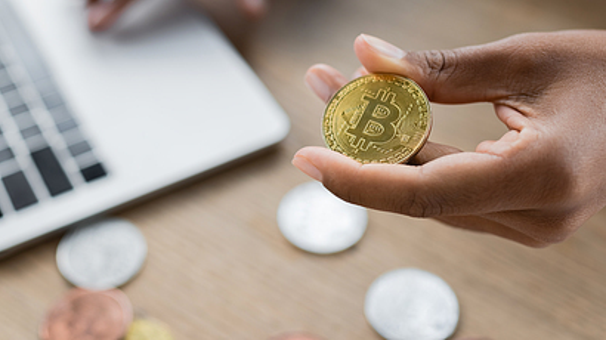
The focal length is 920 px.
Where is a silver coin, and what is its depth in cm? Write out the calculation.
Location: (101, 255)
Opposite edges: (56, 263), (145, 244)
Apparent size = √((145 - 56)² + (263 - 244)²) = 91 px
Physical size ≈ 4.0 cm
Distance = focal length × physical size / apparent size = 920 × 4.0 / 91 = 40.4 cm
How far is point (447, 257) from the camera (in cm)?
39.9
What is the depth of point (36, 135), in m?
0.433
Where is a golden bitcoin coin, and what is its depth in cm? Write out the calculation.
Location: (377, 119)
Opposite edges: (324, 126), (430, 113)
Apparent size = √((430 - 324)² + (126 - 113)²) = 107 px
Physical size ≈ 3.9 cm
Distance = focal length × physical size / apparent size = 920 × 3.9 / 107 = 33.5 cm
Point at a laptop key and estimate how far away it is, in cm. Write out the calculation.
Location: (50, 170)
Opposite edges: (39, 150), (62, 191)
Apparent size = √((62 - 39)² + (191 - 150)²) = 47 px
Physical size ≈ 2.2 cm
Distance = focal length × physical size / apparent size = 920 × 2.2 / 47 = 43.1 cm
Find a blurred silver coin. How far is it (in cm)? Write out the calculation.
Location: (319, 219)
Opposite edges: (278, 207), (364, 232)
Apparent size = √((364 - 278)² + (232 - 207)²) = 90 px
Physical size ≈ 4.0 cm
Distance = focal length × physical size / apparent size = 920 × 4.0 / 90 = 40.9 cm
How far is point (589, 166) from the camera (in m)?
0.310
